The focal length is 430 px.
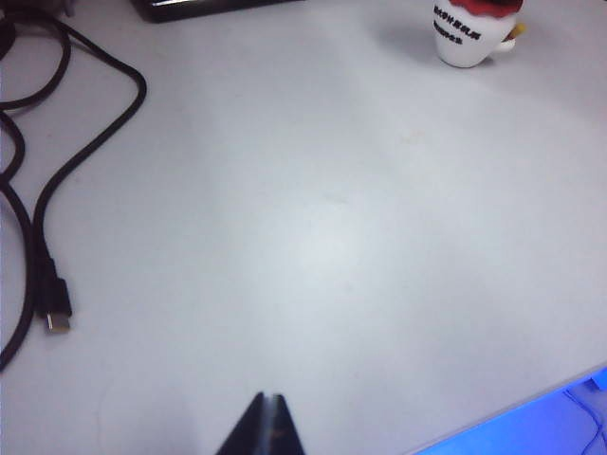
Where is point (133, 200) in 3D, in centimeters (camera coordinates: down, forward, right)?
(-1.4, 20.7, -8.5)

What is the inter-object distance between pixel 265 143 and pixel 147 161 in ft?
0.205

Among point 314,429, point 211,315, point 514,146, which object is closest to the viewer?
point 314,429

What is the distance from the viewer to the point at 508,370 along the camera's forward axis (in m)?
0.172

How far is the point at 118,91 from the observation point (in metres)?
0.256

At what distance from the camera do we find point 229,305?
0.583 ft

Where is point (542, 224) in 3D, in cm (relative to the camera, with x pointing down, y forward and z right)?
(-0.2, 22.2, 11.8)

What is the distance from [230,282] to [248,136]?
0.095m

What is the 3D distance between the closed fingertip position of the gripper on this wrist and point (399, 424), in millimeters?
80

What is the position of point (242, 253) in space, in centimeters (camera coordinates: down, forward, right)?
(1.1, 19.4, -3.1)

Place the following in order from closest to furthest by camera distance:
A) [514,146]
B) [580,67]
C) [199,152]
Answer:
[199,152], [514,146], [580,67]

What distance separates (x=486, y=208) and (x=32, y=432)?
0.216 meters

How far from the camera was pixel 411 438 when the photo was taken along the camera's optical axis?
15.3 centimetres

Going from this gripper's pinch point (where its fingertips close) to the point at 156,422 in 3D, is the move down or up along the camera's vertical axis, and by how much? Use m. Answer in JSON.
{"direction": "down", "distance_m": 0.029}

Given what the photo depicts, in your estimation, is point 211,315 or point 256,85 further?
point 256,85

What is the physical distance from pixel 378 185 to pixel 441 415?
0.116 m

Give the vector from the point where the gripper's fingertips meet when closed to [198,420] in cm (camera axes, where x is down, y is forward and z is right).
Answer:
(2.9, 5.5, -3.0)

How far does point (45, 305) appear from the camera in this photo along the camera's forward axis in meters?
0.165

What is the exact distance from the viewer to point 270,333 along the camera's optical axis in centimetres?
17.2

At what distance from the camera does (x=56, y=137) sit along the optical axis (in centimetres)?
22.7

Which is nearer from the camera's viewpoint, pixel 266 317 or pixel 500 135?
pixel 266 317

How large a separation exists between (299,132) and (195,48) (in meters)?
0.105

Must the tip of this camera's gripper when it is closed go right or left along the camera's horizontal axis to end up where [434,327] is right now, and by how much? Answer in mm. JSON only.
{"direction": "right", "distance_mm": 61}

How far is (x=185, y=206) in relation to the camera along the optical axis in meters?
0.208

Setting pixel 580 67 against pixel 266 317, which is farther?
pixel 580 67

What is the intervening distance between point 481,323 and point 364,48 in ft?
0.703

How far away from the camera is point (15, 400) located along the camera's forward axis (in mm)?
149
